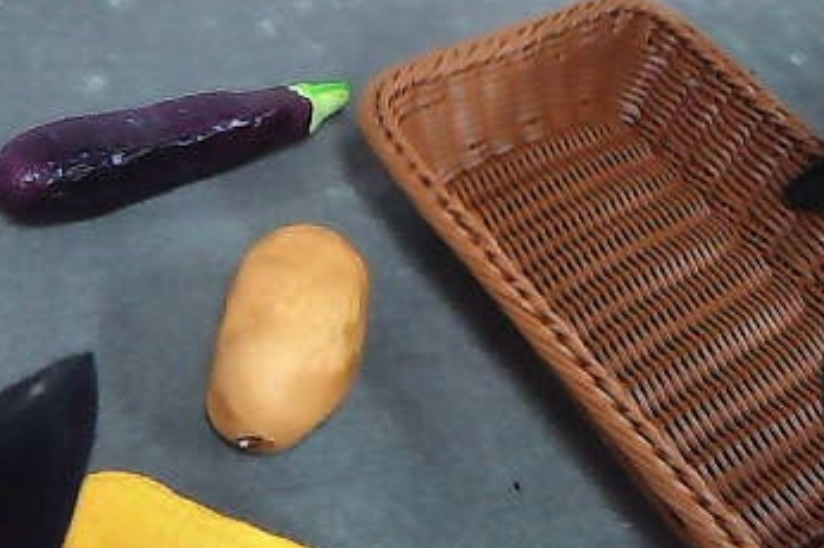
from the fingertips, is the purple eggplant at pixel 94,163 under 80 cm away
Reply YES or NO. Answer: YES.
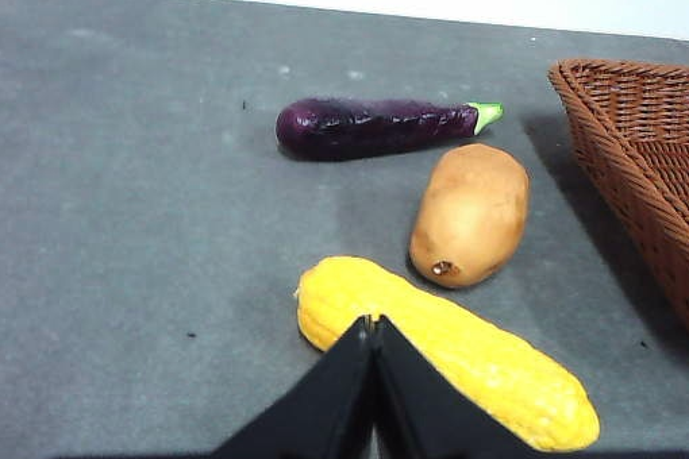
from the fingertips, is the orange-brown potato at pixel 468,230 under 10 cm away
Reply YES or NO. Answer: NO.
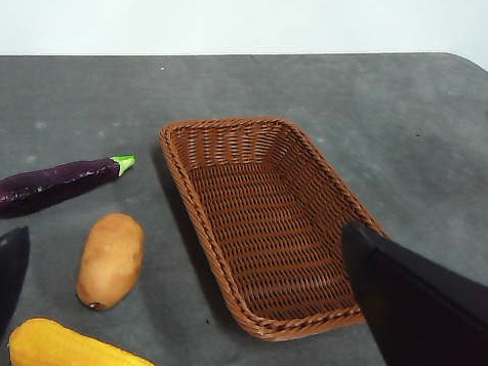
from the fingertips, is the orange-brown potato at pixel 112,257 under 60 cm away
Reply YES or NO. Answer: YES.
